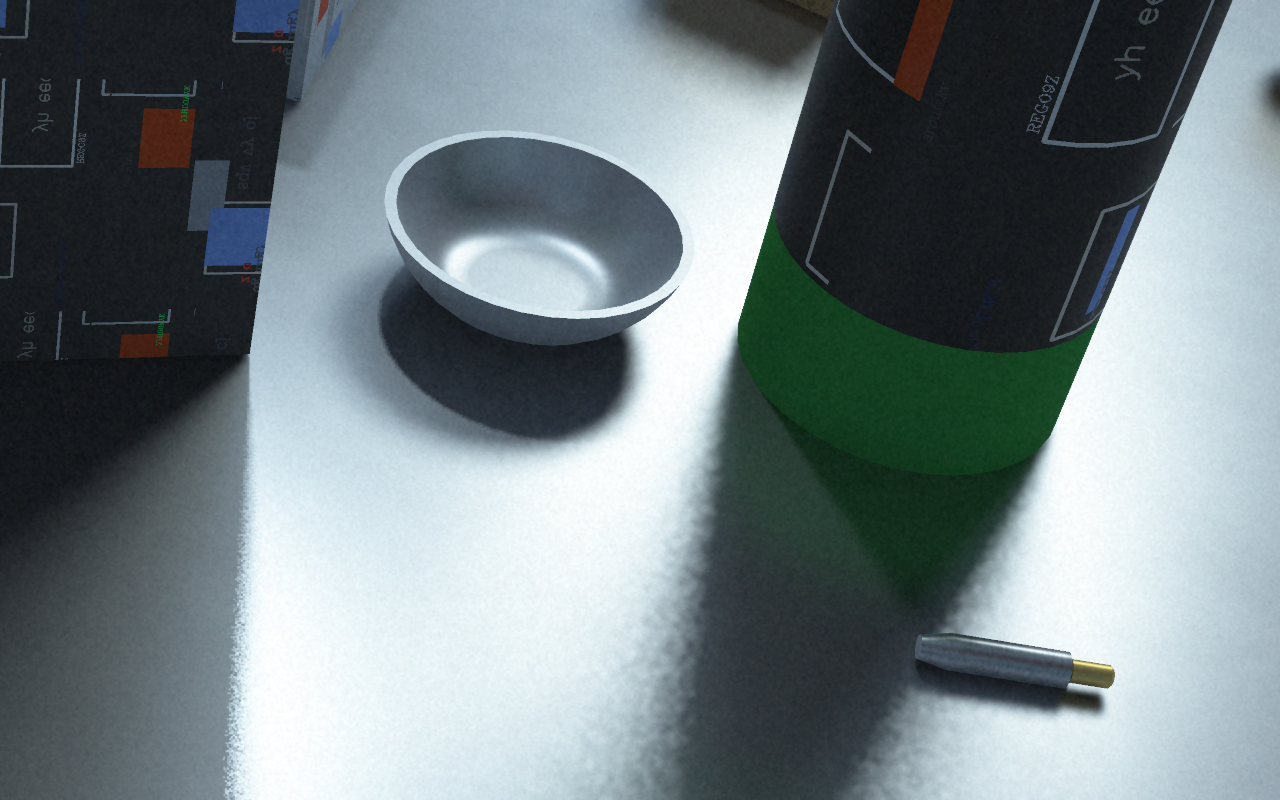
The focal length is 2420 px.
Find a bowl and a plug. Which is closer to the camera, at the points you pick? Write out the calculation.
Bowl: pixel (537, 235), depth ≈ 64.3 cm
Plug: pixel (1010, 661), depth ≈ 54.9 cm
Depths: 54.9 < 64.3
Closer to the camera: plug
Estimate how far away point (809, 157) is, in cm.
58.5
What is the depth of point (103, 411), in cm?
56.0
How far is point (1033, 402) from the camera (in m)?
0.60
